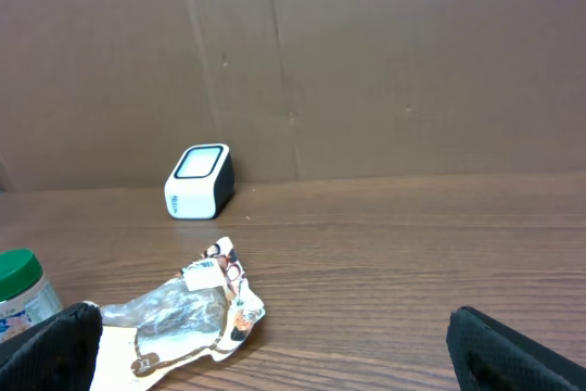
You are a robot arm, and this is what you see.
1. How far away along the pointing direction is the jar at <4, 287> from the gripper fingertips? Reply in plain English.
19.6 cm in the pointing direction.
2. How far to the side of the end effector does the jar at <4, 287> lie? Reply in plain English.
27.0 cm left, roughly.
